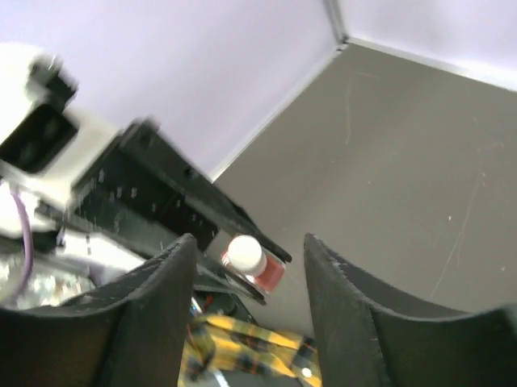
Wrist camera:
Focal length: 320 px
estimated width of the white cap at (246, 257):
0.7 in
